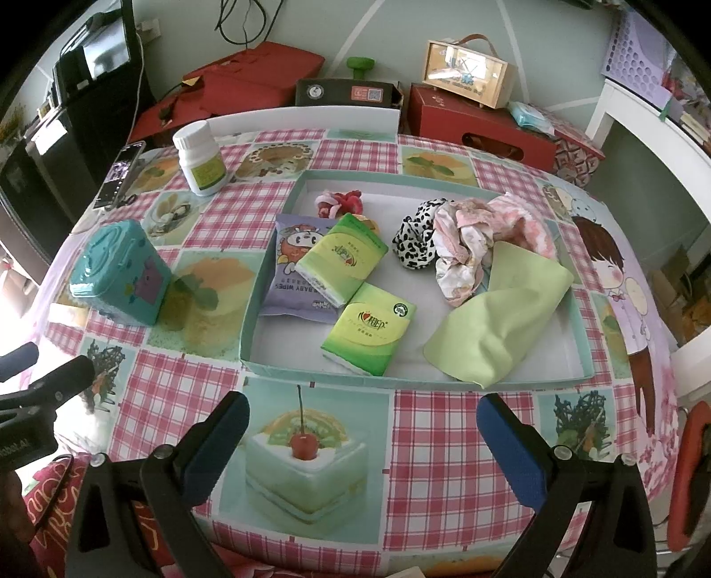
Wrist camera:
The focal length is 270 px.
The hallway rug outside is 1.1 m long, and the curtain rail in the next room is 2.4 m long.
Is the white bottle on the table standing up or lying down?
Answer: The bottle is standing upright with its lid on.
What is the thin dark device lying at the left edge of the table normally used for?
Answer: Making calls and using apps
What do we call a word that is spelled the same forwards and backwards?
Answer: It is called a palindrome.
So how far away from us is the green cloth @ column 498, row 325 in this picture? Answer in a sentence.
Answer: I'd say 18.6 centimetres.
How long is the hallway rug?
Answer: 1.1 m
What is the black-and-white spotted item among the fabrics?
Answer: It is a spotted fabric scrunchie.
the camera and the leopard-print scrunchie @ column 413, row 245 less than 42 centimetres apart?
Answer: Yep
